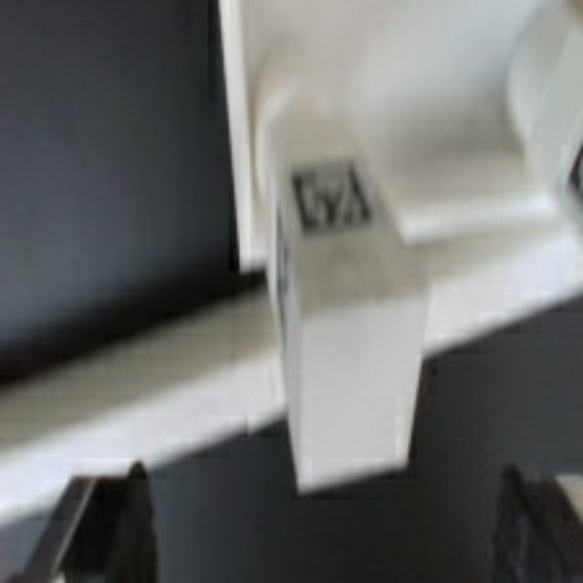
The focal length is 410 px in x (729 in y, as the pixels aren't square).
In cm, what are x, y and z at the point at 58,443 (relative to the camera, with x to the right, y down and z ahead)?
(-11.4, 4.2, 19.8)

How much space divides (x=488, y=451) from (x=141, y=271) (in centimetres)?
22.5

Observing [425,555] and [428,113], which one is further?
[425,555]

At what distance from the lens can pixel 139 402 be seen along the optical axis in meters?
0.197

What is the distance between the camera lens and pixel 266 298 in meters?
0.213

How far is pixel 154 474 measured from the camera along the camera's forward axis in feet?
0.829

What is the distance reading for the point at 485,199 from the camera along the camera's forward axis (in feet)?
0.581

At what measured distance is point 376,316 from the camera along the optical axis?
91mm

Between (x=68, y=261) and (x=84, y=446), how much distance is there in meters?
0.051

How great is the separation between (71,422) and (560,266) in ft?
0.771

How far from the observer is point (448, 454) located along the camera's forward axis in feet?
0.891

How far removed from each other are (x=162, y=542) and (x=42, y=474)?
3.55 inches

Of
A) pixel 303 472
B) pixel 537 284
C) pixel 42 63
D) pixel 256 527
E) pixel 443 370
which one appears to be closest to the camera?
pixel 303 472

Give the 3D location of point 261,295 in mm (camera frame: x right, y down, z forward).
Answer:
(-18, 3, 214)

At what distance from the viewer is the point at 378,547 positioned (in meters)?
0.296

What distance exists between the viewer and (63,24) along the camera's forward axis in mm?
167

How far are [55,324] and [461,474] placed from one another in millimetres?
252

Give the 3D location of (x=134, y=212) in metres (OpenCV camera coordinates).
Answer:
(-0.077, -0.020, 0.197)

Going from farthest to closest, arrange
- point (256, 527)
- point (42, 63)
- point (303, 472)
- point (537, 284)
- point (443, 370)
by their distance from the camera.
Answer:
1. point (256, 527)
2. point (443, 370)
3. point (537, 284)
4. point (42, 63)
5. point (303, 472)

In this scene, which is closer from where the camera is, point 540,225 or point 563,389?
point 540,225

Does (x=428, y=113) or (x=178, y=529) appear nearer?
(x=428, y=113)

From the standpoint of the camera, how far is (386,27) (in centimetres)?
17.6

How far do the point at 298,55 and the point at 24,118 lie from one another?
11.9 cm
